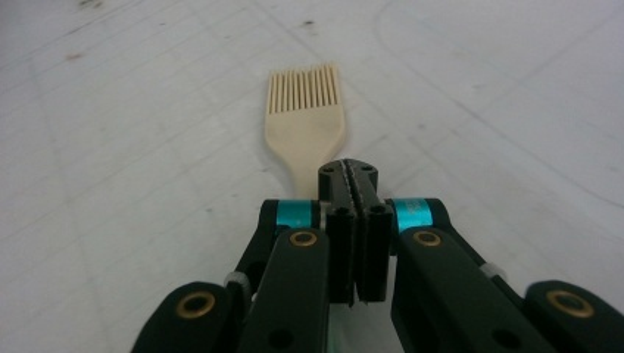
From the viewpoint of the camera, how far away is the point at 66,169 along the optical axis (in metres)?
0.14

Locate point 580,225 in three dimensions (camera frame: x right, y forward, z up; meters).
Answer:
(0.083, 0.098, -0.015)

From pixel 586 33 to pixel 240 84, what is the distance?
0.497 feet

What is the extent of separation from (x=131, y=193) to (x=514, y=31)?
17.9 cm

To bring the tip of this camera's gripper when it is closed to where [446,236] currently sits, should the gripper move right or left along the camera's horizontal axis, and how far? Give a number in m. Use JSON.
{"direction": "right", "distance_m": 0.021}

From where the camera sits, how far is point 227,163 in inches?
5.09

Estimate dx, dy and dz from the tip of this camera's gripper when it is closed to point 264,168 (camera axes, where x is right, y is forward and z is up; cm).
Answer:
(-2.7, 1.3, 1.0)

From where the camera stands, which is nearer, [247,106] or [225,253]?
[225,253]

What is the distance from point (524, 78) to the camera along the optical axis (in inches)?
5.03

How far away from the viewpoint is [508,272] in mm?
95

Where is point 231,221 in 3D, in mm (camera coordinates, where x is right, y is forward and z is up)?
(-29, 117, -16)

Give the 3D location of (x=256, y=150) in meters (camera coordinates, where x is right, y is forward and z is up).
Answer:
(-0.022, 0.130, 0.010)

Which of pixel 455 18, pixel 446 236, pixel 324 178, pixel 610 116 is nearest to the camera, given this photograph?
pixel 446 236

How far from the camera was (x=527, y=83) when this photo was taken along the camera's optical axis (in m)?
0.13

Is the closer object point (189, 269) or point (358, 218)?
point (358, 218)

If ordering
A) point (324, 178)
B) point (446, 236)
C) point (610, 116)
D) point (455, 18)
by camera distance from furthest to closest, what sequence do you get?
point (455, 18) > point (610, 116) > point (324, 178) > point (446, 236)

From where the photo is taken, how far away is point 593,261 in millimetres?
93

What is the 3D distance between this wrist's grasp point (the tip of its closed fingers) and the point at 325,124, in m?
0.03

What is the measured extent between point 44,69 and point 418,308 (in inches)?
8.91

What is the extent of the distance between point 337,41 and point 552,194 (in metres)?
0.11

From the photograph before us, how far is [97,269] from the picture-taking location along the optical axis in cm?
11.5

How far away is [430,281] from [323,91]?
0.10 meters

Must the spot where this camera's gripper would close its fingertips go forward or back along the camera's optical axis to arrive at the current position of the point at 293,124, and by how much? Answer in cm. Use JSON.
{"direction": "forward", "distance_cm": 2.1}

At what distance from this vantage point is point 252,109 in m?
0.14

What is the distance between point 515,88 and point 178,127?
142mm

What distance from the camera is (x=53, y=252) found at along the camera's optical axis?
121mm

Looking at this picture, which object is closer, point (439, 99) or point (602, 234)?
point (602, 234)
